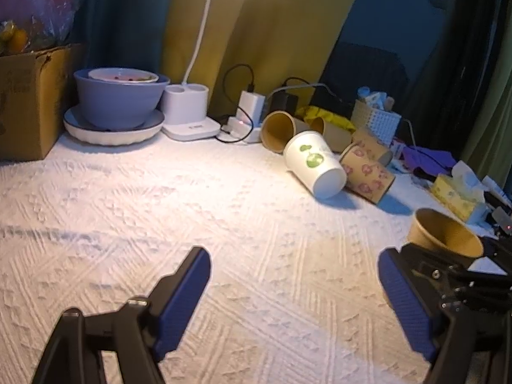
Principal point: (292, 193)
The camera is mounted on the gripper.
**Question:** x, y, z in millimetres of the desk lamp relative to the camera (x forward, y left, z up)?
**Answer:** (403, 186, 142)

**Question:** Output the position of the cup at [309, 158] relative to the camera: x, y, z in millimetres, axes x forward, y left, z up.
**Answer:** (347, -23, 37)

